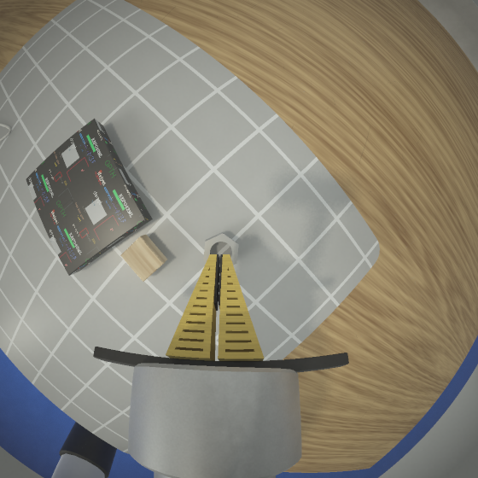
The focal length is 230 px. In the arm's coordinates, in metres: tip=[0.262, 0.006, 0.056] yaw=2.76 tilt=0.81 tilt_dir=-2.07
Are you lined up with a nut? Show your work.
Nut: pixel (224, 239)
Where the gripper would land, going straight down: (216, 246)
Offset right in the picture ≈ 0.005 m
Offset up in the picture ≈ 0.006 m
Picture right, in the arm's axes = (cos(yaw), sin(yaw)) = (cos(2.76), sin(2.76)) = (-0.928, 0.372)
Picture up, in the arm's axes = (-sin(yaw), cos(yaw)) = (-0.372, -0.928)
Move = offset right * picture right + offset up * picture up = 0.005 * (-0.928, 0.372) + 0.006 * (-0.372, -0.928) = (-0.007, -0.004) m
Goal = tip + move = (0.262, 0.006) + (-0.007, -0.004) = (0.255, 0.002) m
Length of the move = sqrt((-0.007)^2 + (-0.004)^2) = 0.008 m
Lined up (within 0.02 m)? 0.008 < 0.02, so yes
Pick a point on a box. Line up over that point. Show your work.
Box: pixel (85, 198)
Where the gripper would land, going straight down: (216, 246)
Offset right in the picture ≈ -0.105 m
Offset up in the picture ≈ 0.041 m
Picture right, in the arm's axes = (cos(yaw), sin(yaw)) = (cos(2.76), sin(2.76)) = (-0.928, 0.372)
Picture up, in the arm's axes = (-sin(yaw), cos(yaw)) = (-0.372, -0.928)
Move = offset right * picture right + offset up * picture up = -0.105 * (-0.928, 0.372) + 0.041 * (-0.372, -0.928) = (0.082, -0.077) m
Goal = tip + move = (0.262, 0.006) + (0.082, -0.077) = (0.344, -0.071) m
Length of the move = sqrt(0.082^2 + (-0.077)^2) = 0.112 m
Lined up before the move (within 0.02 m)? 0.112 >= 0.02, so no
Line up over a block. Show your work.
Block: pixel (143, 257)
Where the gripper would land, going straight down: (216, 246)
Offset right in the picture ≈ -0.057 m
Offset up in the picture ≈ -0.006 m
Picture right, in the arm's axes = (cos(yaw), sin(yaw)) = (cos(2.76), sin(2.76)) = (-0.928, 0.372)
Picture up, in the arm's axes = (-sin(yaw), cos(yaw)) = (-0.372, -0.928)
Move = offset right * picture right + offset up * picture up = -0.057 * (-0.928, 0.372) + (-0.006) * (-0.372, -0.928) = (0.055, -0.016) m
Goal = tip + move = (0.262, 0.006) + (0.055, -0.016) = (0.317, -0.010) m
Length of the move = sqrt(0.055^2 + (-0.016)^2) = 0.057 m
Lined up before the move (within 0.02 m)? 0.057 >= 0.02, so no
